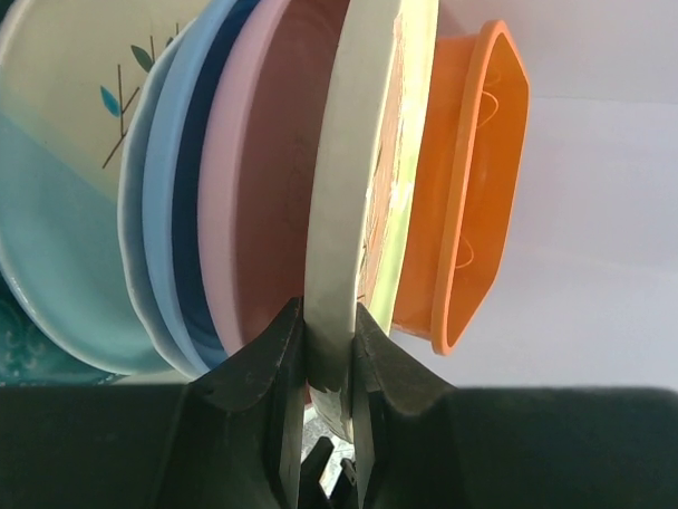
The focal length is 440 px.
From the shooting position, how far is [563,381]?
71.0 cm

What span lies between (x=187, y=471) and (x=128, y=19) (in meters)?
0.194

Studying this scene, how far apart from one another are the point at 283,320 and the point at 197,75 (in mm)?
74

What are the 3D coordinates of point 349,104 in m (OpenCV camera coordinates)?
(0.002, -0.034, 0.098)

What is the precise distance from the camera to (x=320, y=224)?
0.103m

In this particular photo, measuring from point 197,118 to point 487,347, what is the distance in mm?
727

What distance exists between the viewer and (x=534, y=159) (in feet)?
2.315

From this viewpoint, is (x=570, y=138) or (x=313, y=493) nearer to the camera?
(x=313, y=493)

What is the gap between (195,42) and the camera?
124 mm

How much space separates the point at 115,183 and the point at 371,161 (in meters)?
0.133

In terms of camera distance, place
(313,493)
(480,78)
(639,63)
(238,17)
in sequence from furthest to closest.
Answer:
(639,63)
(313,493)
(480,78)
(238,17)

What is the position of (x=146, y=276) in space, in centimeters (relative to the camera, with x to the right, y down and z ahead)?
(-6.6, 0.7, 14.8)

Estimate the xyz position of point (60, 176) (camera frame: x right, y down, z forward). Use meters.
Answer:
(-0.102, -0.029, 0.158)

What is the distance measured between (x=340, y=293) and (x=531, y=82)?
0.656 m

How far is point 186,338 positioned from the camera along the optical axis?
6.17 inches

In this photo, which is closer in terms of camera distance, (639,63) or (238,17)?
(238,17)

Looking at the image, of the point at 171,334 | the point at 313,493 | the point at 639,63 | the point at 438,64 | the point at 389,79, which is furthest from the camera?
the point at 639,63

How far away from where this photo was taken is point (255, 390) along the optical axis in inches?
2.88

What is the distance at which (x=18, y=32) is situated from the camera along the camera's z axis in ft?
0.440

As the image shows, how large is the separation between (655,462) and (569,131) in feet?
2.494

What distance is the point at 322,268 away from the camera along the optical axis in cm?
10.7

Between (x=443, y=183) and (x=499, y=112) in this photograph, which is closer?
(x=443, y=183)

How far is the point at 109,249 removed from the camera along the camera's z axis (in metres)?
0.184
